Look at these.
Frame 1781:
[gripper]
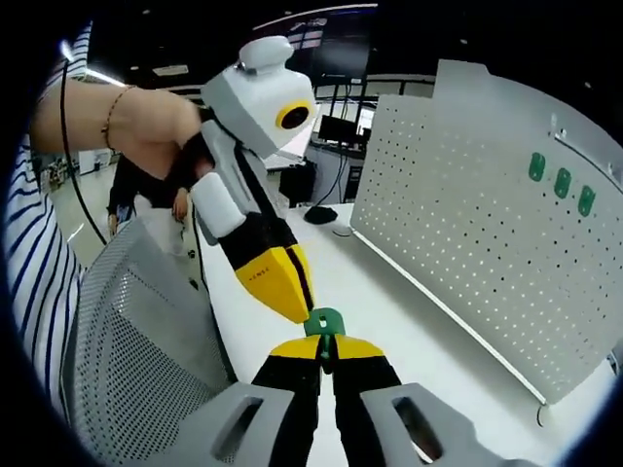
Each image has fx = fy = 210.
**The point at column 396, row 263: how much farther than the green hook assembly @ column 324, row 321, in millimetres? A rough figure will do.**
335 mm.

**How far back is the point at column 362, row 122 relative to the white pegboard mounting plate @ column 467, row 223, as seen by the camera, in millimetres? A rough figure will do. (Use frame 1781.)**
3815 mm.

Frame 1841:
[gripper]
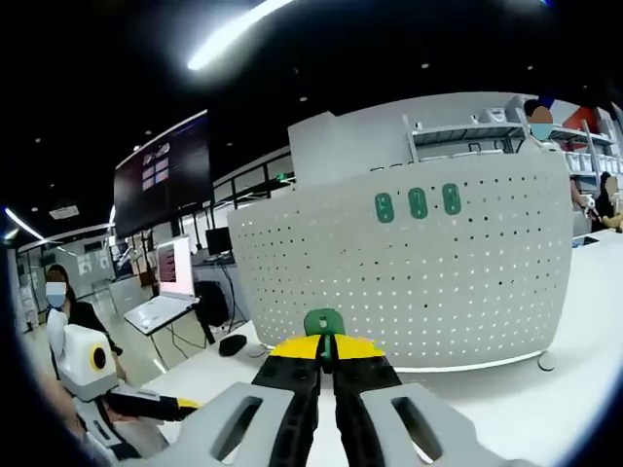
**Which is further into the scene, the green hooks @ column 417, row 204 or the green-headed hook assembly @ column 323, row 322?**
The green hooks.

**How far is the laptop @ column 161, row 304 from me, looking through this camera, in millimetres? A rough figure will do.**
609 mm.

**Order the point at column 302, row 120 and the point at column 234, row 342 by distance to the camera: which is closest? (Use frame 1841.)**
The point at column 234, row 342.

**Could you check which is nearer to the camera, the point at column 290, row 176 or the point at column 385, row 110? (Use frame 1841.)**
The point at column 385, row 110.

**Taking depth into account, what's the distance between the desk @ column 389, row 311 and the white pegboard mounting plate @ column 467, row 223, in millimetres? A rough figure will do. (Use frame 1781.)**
208 mm.

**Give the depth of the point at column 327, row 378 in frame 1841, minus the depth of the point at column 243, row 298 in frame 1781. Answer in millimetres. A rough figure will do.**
46 mm.

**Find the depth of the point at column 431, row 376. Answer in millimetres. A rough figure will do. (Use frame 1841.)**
283 mm.

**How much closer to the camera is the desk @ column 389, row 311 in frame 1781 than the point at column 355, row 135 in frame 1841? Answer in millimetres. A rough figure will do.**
2286 mm.

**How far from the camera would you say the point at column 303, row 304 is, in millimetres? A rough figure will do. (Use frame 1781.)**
114 mm.

